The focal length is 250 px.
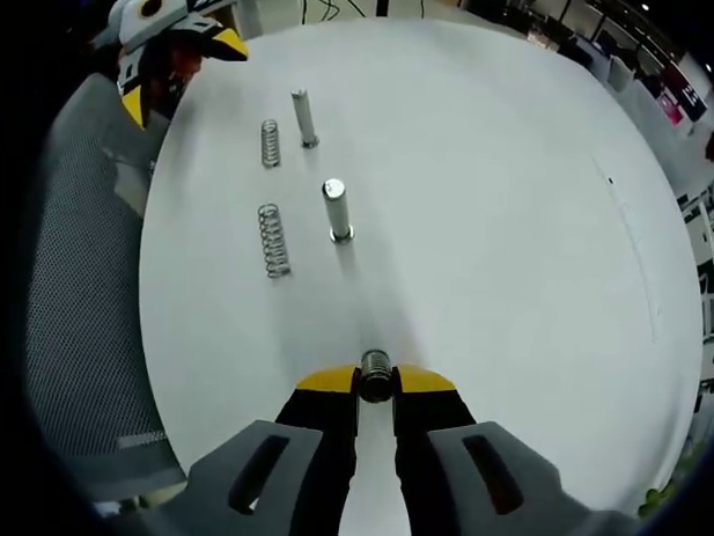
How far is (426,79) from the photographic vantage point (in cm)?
22.6

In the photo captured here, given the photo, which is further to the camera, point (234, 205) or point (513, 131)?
point (513, 131)

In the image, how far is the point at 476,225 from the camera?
0.17 m

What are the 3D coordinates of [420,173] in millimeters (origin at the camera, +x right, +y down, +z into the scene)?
(51, -76, 182)

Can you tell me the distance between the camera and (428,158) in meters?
0.19

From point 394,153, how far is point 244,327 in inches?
6.99

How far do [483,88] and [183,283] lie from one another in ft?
1.30

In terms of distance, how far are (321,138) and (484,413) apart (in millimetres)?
255

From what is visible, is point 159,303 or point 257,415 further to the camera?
point 159,303

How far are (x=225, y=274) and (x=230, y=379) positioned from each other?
76 mm

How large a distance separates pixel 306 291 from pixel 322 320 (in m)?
0.02

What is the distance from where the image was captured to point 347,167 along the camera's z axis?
0.18 metres

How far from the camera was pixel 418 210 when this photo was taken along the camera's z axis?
173 mm

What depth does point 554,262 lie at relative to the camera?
0.16m

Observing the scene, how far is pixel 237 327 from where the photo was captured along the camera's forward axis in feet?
0.50

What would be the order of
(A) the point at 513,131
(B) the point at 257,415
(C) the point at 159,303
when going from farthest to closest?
(A) the point at 513,131 → (C) the point at 159,303 → (B) the point at 257,415

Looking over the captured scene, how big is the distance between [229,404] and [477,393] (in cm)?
17.0

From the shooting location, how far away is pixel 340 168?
0.607 ft

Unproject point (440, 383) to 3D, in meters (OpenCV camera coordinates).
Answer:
(0.034, 0.048, 0.089)

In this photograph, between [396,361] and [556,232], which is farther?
[556,232]

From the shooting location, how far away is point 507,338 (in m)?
0.14

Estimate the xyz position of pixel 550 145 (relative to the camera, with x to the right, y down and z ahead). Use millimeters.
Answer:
(232, -148, 199)

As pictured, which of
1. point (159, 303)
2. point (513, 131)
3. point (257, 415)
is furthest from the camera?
point (513, 131)
